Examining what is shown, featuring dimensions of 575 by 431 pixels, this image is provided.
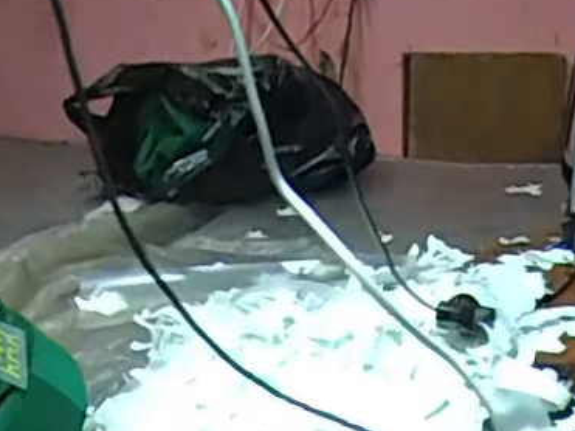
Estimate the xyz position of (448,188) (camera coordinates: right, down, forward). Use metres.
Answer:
(0.241, -0.041, 1.329)

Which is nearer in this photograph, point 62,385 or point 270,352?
point 62,385

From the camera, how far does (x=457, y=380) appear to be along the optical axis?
697 mm

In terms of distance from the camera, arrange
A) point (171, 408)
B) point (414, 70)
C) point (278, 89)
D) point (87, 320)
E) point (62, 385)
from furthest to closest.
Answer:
point (414, 70) > point (278, 89) > point (87, 320) > point (171, 408) > point (62, 385)

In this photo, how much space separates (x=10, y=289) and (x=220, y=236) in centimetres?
32.9

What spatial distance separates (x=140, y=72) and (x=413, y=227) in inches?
20.06

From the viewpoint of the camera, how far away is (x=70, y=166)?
1.45m

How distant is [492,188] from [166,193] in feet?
1.59

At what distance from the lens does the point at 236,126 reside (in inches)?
50.56

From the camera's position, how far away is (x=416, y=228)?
1.21 meters

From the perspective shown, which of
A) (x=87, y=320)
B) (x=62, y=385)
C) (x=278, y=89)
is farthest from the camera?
(x=278, y=89)

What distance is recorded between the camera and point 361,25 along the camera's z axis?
189.0cm

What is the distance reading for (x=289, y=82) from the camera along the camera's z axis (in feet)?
4.39

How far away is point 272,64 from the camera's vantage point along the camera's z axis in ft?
4.40

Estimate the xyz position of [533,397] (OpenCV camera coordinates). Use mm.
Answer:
(187, 138, 668)

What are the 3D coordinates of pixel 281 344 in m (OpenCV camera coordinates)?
(-0.005, 0.108, 0.745)

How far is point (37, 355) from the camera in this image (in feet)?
2.12

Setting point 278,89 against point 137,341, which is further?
point 278,89

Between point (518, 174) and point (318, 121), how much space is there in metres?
0.31

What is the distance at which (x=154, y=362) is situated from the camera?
82.5cm

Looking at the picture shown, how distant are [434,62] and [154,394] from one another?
4.087ft

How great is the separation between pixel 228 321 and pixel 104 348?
0.15 metres

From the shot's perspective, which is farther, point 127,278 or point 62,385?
point 127,278
